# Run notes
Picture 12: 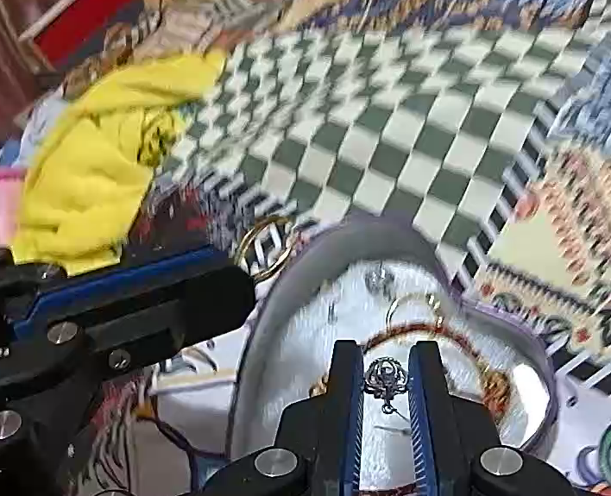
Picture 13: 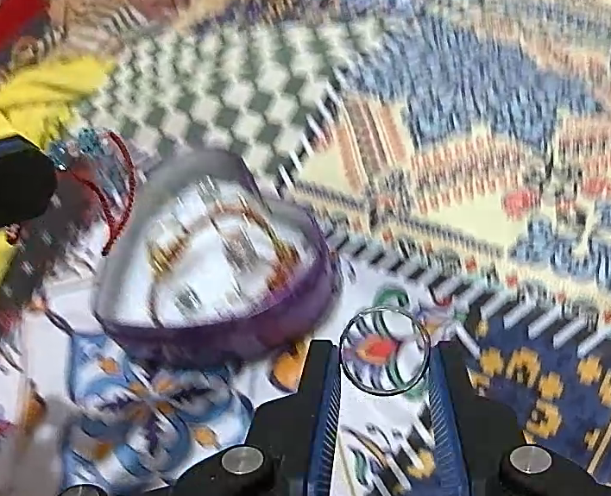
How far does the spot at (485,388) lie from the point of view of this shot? About 19 centimeters
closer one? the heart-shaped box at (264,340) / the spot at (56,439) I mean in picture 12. The spot at (56,439)
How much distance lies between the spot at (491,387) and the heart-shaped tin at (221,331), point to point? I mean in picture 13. About 10 centimeters
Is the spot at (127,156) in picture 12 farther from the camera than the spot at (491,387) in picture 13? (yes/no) Yes
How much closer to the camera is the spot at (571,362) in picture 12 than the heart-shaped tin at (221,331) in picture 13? 4 centimeters
